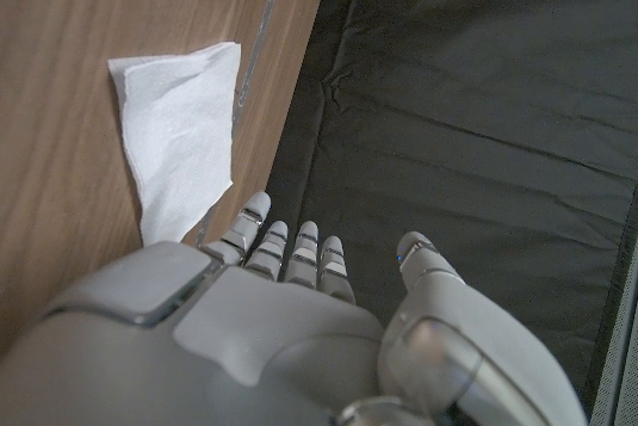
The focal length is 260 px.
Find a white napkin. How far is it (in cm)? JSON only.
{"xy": [175, 88], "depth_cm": 19.0}
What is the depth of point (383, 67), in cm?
58.9
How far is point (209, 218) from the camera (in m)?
0.318
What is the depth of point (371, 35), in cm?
58.8
